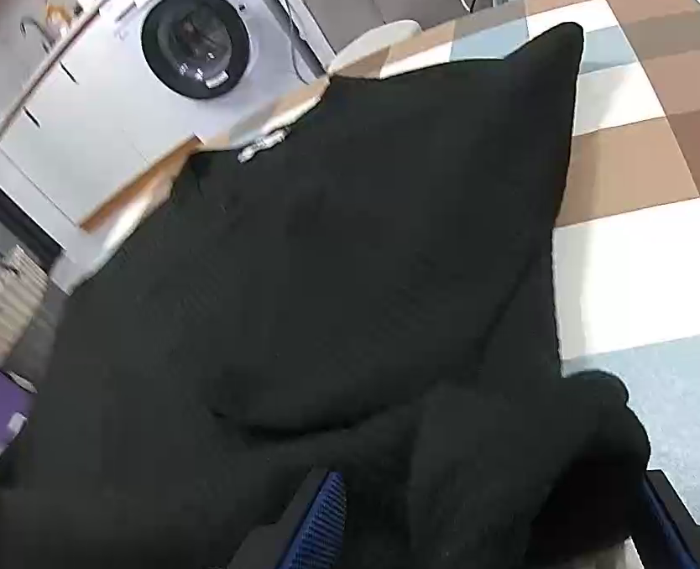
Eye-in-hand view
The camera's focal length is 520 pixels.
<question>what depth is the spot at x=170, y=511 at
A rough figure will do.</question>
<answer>9 inches</answer>
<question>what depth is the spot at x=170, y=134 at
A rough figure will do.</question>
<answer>103 inches</answer>
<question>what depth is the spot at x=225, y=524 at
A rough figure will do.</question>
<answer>8 inches</answer>
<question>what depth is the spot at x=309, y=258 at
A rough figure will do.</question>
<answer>11 inches</answer>
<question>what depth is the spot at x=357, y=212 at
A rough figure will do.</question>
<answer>12 inches</answer>
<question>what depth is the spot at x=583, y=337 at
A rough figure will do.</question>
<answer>7 inches</answer>
